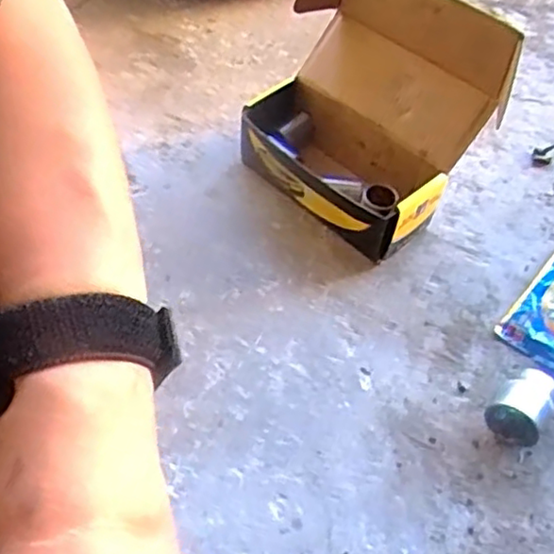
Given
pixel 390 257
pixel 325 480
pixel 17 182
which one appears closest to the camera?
pixel 17 182

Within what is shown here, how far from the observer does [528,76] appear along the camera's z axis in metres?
0.73

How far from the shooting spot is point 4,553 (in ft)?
0.54

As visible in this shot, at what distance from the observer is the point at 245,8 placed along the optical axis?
76.0 centimetres

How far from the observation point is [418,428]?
19.36 inches

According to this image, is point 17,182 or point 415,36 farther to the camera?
point 415,36

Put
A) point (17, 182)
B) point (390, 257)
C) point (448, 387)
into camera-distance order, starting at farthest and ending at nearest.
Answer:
1. point (390, 257)
2. point (448, 387)
3. point (17, 182)

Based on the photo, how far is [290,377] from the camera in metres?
0.51

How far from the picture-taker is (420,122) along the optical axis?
55.8cm

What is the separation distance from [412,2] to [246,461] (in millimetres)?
374

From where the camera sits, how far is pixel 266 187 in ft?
2.02

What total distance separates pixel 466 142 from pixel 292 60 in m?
0.26

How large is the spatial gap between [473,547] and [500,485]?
49mm

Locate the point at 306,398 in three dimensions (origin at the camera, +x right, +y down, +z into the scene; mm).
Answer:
(22, 90, 500)

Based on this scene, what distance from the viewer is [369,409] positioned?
497 millimetres

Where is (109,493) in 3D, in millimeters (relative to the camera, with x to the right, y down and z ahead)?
(-45, 58, 179)

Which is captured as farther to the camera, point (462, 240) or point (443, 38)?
point (462, 240)

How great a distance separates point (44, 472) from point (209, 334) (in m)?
0.36

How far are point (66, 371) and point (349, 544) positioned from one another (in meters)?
0.32

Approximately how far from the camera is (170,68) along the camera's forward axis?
0.71 meters

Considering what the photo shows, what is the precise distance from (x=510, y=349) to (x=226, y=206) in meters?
0.27

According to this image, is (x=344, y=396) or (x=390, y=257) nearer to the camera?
(x=344, y=396)

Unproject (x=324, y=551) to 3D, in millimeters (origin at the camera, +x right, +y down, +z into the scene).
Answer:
(30, 178, 439)
